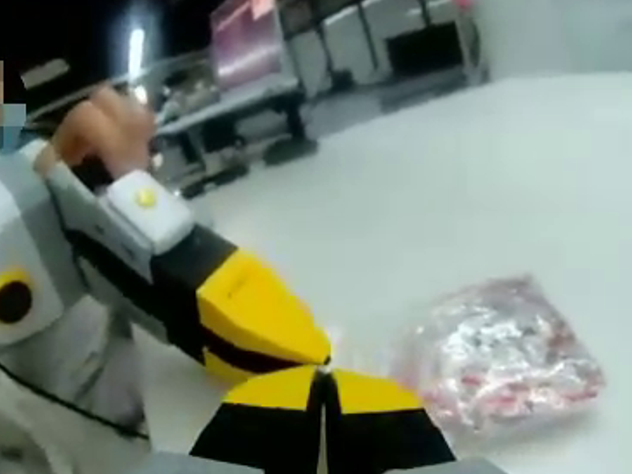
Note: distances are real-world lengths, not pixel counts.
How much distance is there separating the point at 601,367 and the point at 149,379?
0.21 metres

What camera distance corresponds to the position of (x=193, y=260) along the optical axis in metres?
0.12

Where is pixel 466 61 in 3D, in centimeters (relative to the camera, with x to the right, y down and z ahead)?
(126.3, -142.6, 261.4)

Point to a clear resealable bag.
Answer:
(506, 358)

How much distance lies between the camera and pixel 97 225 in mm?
125

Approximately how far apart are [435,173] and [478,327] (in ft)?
0.84

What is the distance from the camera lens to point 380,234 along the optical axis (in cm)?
26.6

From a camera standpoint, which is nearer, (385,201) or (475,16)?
(385,201)

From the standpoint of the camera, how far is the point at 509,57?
7.605ft

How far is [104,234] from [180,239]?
3.3 cm

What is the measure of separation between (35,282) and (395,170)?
1.183ft

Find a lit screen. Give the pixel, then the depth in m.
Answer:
(255,12), 0.637 m

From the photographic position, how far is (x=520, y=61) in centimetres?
226.4

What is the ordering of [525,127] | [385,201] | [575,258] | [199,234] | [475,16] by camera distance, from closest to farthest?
[199,234], [575,258], [385,201], [525,127], [475,16]

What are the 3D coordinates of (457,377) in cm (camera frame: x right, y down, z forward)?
(5.0, 5.1, 11.8)

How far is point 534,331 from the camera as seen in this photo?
0.370 feet

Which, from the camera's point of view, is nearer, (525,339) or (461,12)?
(525,339)

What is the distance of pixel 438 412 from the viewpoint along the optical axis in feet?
0.38

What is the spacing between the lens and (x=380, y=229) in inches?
10.85
